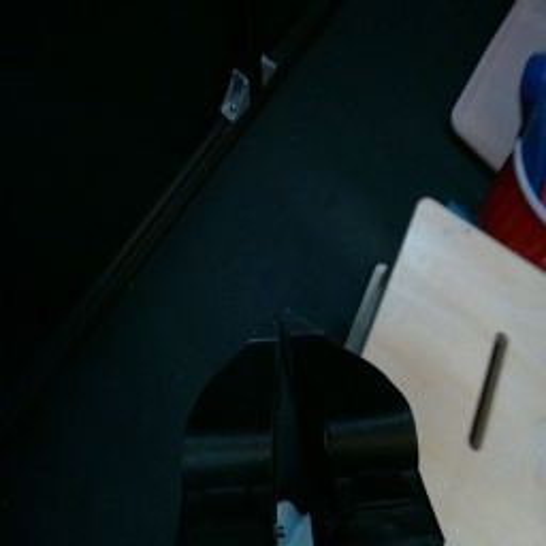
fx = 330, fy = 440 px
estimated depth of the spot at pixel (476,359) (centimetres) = 19.7
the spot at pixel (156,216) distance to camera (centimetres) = 34.3
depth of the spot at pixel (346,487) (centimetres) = 7.0
